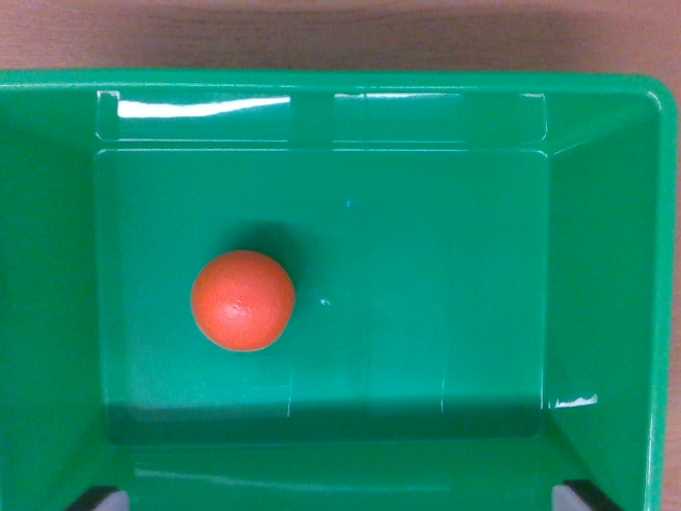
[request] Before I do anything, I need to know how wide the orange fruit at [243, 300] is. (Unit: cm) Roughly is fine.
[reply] Approx. 7 cm
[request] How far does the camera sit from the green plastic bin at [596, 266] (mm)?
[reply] Approx. 444 mm
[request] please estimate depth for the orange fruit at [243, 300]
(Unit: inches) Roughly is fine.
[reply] Approx. 17 in
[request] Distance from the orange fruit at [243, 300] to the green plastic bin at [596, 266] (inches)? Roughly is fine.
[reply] Approx. 9 in
